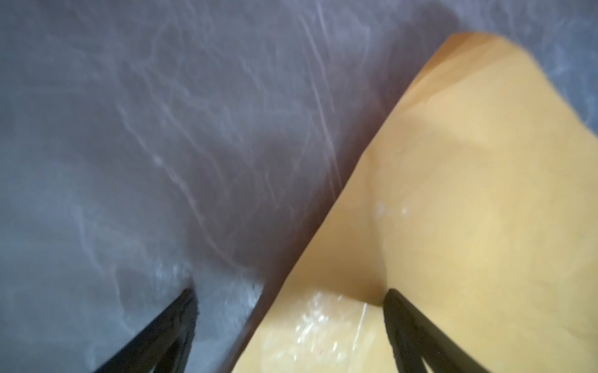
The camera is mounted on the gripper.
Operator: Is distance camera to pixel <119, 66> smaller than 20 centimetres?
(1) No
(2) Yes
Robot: (2) Yes
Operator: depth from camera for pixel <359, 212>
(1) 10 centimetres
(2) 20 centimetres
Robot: (1) 10 centimetres
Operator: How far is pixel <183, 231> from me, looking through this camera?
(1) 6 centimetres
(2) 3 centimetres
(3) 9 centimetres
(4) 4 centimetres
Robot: (3) 9 centimetres
